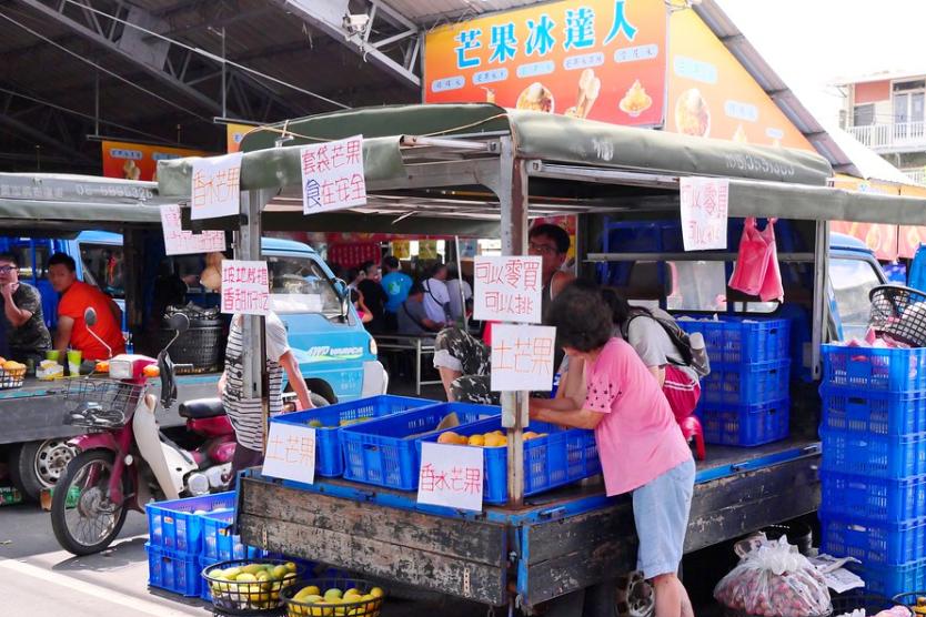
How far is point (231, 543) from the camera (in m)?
5.871
